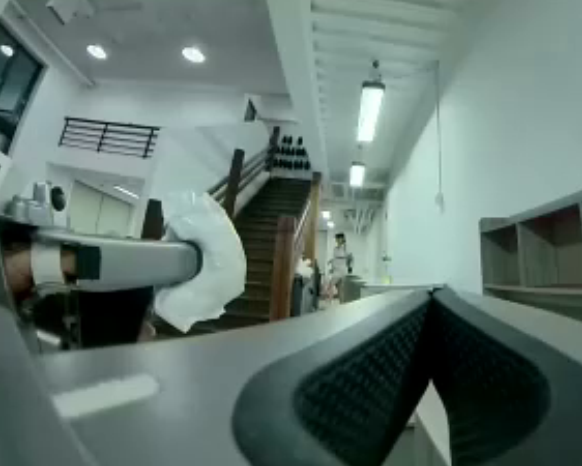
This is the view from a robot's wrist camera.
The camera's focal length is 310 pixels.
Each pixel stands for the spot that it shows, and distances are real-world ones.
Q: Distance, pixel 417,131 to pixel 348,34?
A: Best guess: 1.24 m.
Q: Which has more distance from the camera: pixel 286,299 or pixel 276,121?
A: The farther one is pixel 276,121.
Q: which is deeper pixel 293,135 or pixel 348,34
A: Pixel 293,135 is farther.
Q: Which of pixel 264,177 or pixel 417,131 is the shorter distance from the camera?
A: pixel 417,131
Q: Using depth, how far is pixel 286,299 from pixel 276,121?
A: Estimated: 5.27 m.
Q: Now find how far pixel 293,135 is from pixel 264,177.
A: Looks like 1.34 m.
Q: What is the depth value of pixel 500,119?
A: Maybe 1.10 m.
